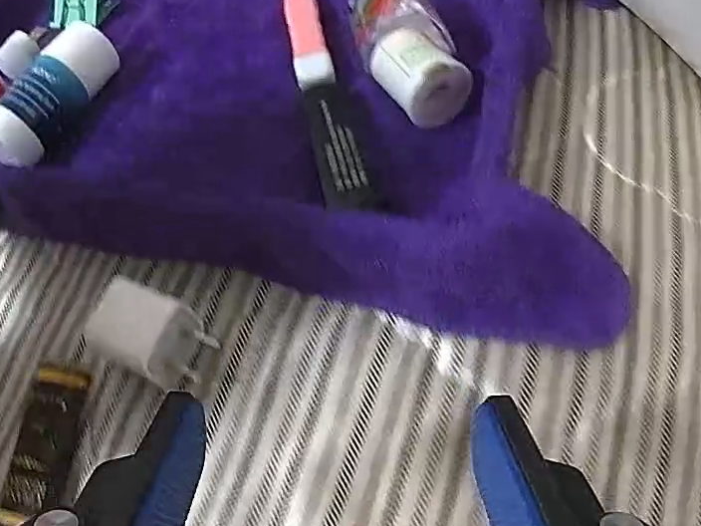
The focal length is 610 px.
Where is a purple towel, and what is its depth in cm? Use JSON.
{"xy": [228, 132], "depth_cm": 25.5}
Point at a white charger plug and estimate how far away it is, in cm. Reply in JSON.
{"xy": [146, 332], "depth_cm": 18.8}
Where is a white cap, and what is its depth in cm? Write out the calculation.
Location: (403, 41)
Edges: (383, 38), (458, 113)
Span in the image = sqrt((458 - 383)^2 + (113 - 38)^2) = 106 px
Physical span ≈ 4.2 cm
Depth = focal length * physical span / span in the image = 610 * 4.2 / 106 = 24.2 cm
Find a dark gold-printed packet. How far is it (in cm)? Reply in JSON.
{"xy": [44, 450], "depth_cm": 18.5}
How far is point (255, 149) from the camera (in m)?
0.247
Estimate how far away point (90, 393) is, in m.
0.204
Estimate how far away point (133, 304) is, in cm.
19.4
